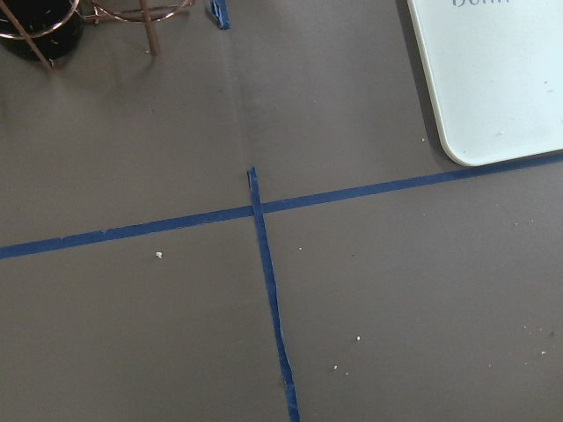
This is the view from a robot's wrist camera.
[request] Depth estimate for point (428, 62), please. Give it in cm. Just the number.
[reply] 43.1
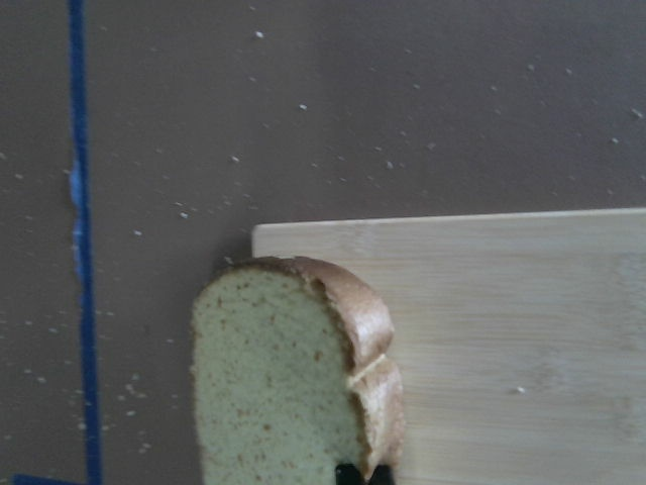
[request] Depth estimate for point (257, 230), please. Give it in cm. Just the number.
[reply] 26.0
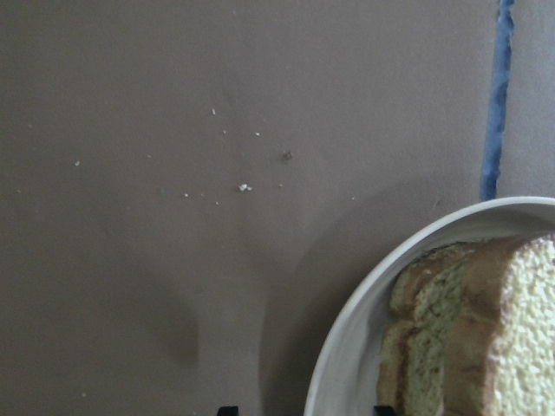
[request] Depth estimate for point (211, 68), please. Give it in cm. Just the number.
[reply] 17.1
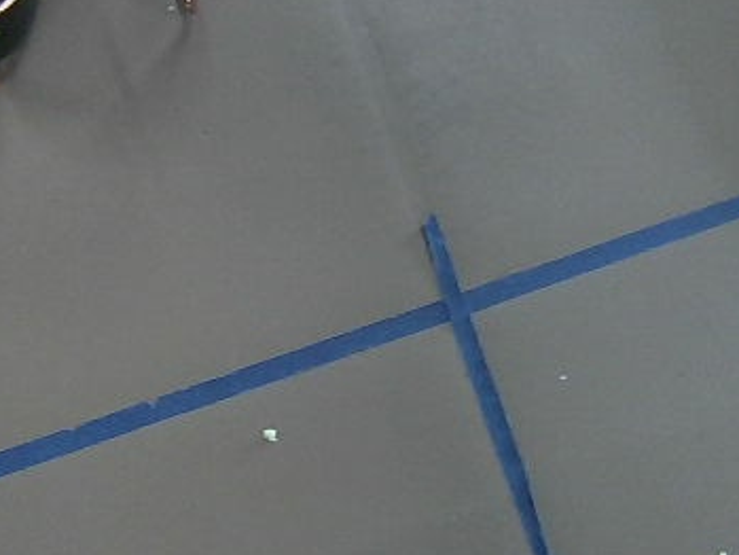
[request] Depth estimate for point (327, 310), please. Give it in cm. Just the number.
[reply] 41.2
